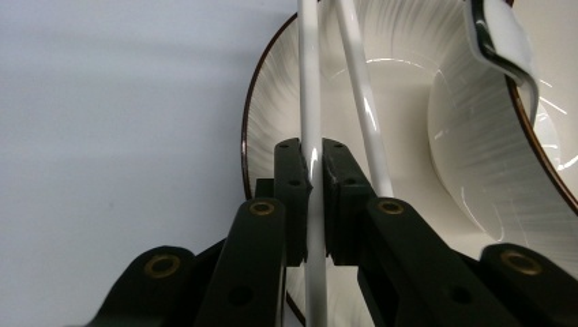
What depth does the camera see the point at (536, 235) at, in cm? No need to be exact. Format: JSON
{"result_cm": 9}

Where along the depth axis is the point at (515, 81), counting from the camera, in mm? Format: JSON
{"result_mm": 76}

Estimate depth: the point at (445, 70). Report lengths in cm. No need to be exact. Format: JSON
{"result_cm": 11}

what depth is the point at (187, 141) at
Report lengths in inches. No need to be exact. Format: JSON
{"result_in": 5}

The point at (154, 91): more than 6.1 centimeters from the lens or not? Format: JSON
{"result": true}

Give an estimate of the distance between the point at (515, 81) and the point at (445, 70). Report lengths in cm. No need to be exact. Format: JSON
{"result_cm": 4}

